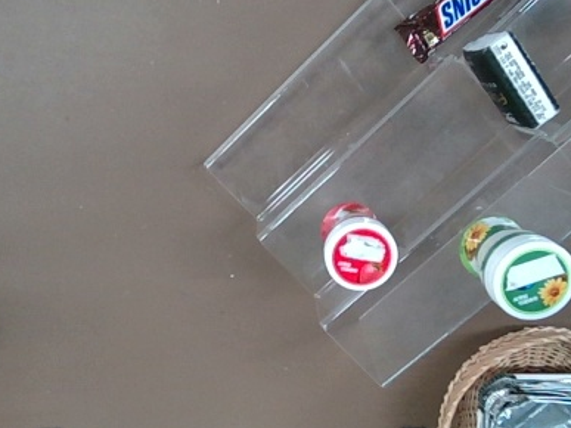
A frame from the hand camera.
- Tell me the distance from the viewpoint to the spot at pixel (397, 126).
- The camera is 57.9 centimeters from the spot at pixel (397, 126).
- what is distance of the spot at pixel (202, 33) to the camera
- I'd estimate 56.4 centimeters.
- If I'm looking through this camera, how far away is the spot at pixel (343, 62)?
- Roughly 56.6 centimeters from the viewpoint.
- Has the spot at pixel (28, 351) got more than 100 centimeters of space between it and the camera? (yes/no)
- No
